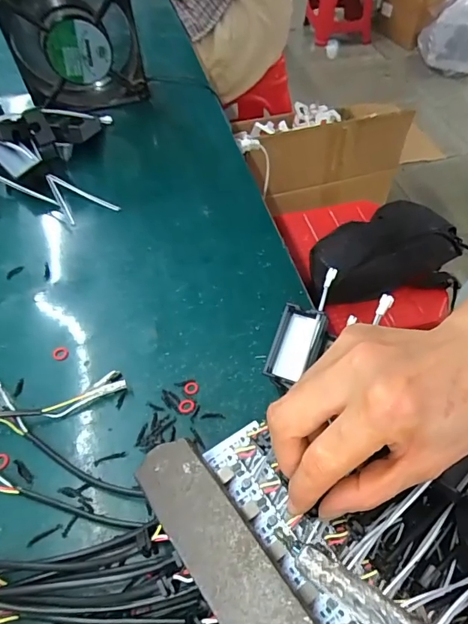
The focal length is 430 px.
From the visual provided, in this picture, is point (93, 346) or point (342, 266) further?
point (342, 266)

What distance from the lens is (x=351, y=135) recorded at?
0.919m

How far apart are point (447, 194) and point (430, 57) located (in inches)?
37.04

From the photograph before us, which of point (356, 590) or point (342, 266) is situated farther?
point (342, 266)

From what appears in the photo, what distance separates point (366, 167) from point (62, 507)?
3.158 feet

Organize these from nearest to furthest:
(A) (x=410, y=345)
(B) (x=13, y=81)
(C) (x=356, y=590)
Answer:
(C) (x=356, y=590), (A) (x=410, y=345), (B) (x=13, y=81)

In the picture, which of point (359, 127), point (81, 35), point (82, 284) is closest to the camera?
point (82, 284)

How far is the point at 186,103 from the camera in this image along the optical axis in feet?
1.757

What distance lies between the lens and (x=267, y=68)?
1129 millimetres

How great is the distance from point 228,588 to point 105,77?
19.80 inches

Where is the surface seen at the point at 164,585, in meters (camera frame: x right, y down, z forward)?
(-0.034, 0.136, 0.207)

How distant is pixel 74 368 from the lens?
326mm

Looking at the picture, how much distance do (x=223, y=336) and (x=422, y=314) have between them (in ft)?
1.353

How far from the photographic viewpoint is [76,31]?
1.506ft

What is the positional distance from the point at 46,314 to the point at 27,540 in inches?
6.59

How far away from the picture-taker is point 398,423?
0.530 feet

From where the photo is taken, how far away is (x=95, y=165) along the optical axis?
0.472 metres

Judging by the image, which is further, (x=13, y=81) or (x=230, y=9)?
(x=230, y=9)

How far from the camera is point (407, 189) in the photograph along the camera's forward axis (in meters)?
1.505

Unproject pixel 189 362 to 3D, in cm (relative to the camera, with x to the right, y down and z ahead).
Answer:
(-3.2, 3.9, 32.4)

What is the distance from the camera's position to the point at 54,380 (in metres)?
0.319

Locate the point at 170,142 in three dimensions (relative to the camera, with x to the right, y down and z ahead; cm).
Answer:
(-6.7, -18.5, 51.2)

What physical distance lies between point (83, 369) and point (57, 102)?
332mm
